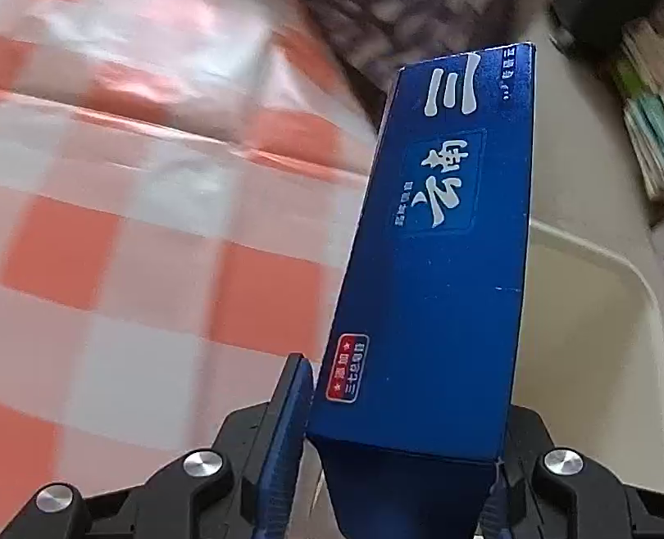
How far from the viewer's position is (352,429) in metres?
0.083

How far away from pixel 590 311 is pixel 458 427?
36.6 centimetres

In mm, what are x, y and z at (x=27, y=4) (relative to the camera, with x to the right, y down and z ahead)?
(-241, -197, 297)

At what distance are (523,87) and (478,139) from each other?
0.89 inches

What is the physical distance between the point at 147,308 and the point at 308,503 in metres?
0.138

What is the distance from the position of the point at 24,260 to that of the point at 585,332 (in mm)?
420

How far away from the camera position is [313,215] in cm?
28.9

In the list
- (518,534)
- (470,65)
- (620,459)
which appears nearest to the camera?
(518,534)

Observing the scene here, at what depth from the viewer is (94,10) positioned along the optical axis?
1.035 feet

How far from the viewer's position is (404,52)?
0.449 metres

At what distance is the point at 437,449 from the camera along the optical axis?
7.6 cm

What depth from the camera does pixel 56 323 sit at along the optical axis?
0.711 ft

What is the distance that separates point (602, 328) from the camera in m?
0.384

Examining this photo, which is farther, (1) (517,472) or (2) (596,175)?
(2) (596,175)

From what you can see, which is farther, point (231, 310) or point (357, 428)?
point (231, 310)

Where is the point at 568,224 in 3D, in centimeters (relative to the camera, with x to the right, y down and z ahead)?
(39.1, -7.2, 77.0)

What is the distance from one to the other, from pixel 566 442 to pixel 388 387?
39.5cm

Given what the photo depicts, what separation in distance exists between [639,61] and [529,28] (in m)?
0.562

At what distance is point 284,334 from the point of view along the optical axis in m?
0.250

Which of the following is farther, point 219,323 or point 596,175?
point 596,175

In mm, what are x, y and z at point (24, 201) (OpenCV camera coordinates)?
(-170, -34, 238)

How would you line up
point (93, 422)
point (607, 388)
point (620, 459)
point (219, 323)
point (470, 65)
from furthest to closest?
point (607, 388) > point (620, 459) > point (219, 323) > point (93, 422) > point (470, 65)

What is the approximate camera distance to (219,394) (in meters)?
0.226
